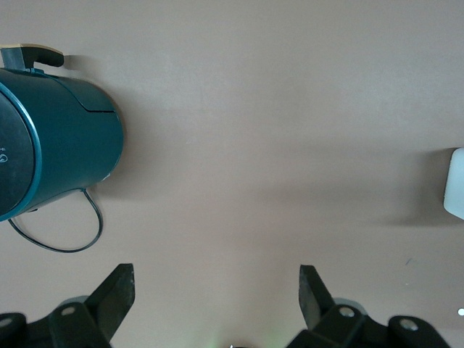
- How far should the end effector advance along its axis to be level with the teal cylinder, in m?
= 0.240
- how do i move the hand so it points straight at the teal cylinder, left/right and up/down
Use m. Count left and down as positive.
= (0.235, -0.095)
